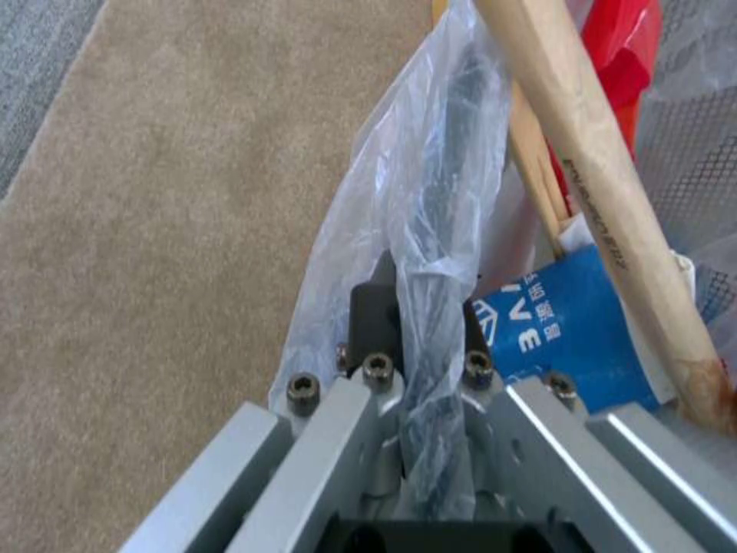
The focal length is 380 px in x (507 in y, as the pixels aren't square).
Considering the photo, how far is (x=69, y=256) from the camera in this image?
0.448 meters

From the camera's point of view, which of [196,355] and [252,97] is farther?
[252,97]

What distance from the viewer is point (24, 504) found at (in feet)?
1.173

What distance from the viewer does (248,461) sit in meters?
0.071

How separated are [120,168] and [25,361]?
0.210 m

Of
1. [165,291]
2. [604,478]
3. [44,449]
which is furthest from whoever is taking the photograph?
[165,291]

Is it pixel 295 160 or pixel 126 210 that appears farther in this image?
pixel 295 160

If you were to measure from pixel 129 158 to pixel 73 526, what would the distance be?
34.4 centimetres

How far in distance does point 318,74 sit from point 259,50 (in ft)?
0.342

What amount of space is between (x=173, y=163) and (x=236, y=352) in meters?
0.233

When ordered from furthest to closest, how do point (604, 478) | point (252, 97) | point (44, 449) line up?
point (252, 97) > point (44, 449) > point (604, 478)

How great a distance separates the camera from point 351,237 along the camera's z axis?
141mm

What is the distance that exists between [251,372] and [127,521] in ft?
0.519

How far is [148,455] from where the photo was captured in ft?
1.278

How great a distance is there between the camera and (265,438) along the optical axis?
0.076m

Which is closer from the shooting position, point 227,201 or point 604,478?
point 604,478

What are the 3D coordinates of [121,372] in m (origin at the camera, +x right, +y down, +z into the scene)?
(-0.272, 0.077, 0.412)

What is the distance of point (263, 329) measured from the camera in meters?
0.458

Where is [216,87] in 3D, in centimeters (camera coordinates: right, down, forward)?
(-23.8, -22.8, 58.5)

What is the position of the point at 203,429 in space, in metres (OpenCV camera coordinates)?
(-0.178, 0.122, 0.406)

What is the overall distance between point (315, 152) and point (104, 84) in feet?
1.050

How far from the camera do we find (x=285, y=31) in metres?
0.660

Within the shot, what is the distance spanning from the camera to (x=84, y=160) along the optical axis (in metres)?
0.498
